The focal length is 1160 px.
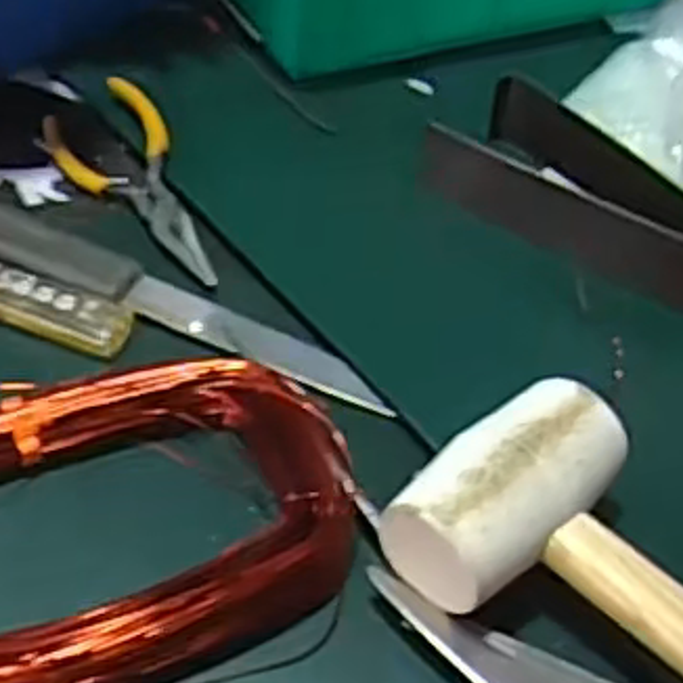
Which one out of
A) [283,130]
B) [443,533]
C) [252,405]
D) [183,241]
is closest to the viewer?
[443,533]

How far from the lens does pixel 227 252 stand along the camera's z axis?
47.2 cm

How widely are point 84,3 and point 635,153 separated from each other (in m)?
0.268

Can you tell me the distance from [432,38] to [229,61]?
0.103 m

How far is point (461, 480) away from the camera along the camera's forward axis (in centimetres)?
34.7

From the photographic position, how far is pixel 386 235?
52.7cm

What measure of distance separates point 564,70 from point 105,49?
0.723 ft

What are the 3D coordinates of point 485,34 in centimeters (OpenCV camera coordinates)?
(7.1, -15.2, 59.5)

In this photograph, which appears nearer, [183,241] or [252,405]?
[252,405]

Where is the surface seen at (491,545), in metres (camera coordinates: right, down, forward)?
(0.044, 0.059, 0.335)

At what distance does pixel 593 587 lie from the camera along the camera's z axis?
13.64 inches

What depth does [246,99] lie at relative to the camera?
1.795 ft

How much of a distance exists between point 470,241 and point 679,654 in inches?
8.86

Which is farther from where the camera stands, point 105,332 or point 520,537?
point 105,332

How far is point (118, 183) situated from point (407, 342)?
145mm

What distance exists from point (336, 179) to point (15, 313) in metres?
0.163

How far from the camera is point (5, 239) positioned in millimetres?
461

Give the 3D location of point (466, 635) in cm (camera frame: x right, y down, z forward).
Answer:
(3.8, 9.0, 35.2)

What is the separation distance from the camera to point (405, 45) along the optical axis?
1.912ft

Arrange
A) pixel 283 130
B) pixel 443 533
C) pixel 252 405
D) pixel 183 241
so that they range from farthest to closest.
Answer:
pixel 283 130, pixel 183 241, pixel 252 405, pixel 443 533

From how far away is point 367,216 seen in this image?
1.732 ft

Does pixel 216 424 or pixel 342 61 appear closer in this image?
pixel 216 424

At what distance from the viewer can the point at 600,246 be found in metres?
0.477
